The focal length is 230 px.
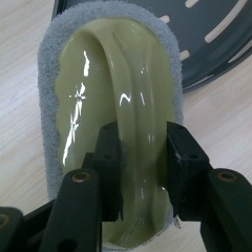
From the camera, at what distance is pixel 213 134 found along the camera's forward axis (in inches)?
10.00

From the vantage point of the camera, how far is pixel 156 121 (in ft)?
0.310

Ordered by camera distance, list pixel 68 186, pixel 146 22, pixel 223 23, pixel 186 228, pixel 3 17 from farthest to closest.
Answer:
pixel 186 228 > pixel 223 23 > pixel 3 17 > pixel 146 22 > pixel 68 186

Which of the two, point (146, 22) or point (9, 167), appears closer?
point (146, 22)

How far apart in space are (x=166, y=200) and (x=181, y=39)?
186 millimetres

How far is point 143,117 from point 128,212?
4.0 centimetres

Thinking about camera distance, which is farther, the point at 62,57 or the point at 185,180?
the point at 62,57

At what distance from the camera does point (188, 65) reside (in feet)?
0.780

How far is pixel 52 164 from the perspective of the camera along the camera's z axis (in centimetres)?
11.9

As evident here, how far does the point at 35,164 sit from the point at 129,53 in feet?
0.558

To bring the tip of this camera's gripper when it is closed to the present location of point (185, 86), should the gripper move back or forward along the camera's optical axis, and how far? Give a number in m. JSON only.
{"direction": "forward", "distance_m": 0.119}

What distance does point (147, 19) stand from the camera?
0.138 meters

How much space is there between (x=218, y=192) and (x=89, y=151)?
6.3cm

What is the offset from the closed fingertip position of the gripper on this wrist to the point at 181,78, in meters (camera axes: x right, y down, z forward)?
(0.052, -0.057, 0.124)

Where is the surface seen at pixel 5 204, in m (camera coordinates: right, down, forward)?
(-0.119, 0.077, 0.221)

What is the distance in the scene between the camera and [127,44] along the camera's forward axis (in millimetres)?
96

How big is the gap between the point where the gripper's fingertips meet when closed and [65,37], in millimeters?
70

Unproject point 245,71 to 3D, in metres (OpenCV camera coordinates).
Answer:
(0.131, -0.059, 0.253)

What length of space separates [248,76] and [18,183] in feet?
0.877

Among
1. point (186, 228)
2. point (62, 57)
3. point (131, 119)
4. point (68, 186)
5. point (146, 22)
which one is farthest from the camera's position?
point (186, 228)

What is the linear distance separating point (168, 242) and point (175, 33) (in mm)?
230

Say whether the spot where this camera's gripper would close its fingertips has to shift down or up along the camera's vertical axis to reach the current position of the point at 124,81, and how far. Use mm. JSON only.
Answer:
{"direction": "up", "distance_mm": 25}

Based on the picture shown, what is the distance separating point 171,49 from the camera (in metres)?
0.135

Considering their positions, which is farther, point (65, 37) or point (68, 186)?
point (65, 37)

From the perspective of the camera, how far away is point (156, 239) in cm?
25.9

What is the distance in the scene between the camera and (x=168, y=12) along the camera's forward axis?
229 mm

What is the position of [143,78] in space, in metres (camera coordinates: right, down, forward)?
(0.007, -0.020, 0.094)
